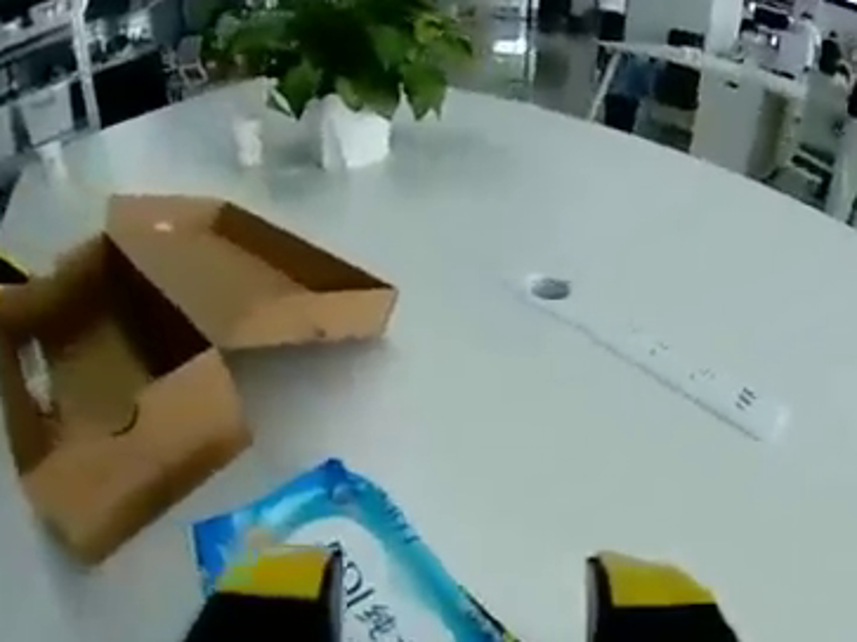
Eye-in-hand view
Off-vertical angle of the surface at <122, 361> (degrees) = 89
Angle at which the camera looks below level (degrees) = 38
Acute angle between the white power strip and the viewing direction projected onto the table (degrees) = 40
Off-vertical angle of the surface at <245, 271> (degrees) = 63
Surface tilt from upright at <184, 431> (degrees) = 0
